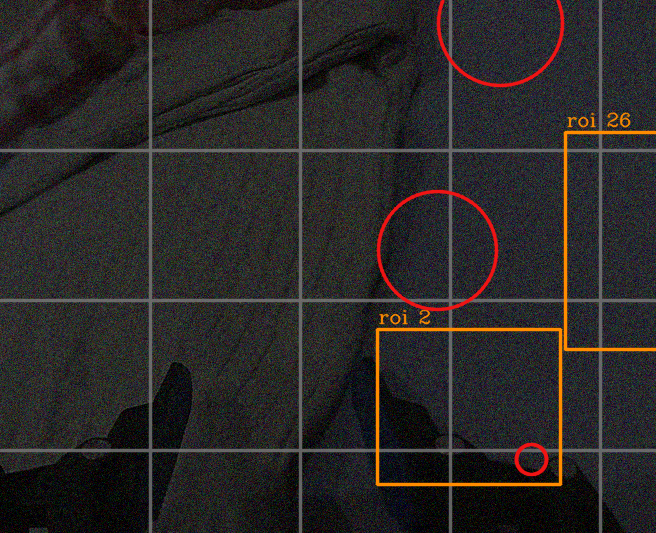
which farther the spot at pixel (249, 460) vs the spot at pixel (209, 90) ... spot at pixel (209, 90)
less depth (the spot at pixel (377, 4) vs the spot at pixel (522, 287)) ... spot at pixel (522, 287)
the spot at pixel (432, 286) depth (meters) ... 0.140
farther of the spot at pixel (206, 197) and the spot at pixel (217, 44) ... spot at pixel (217, 44)
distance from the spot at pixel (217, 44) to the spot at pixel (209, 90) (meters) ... 0.128
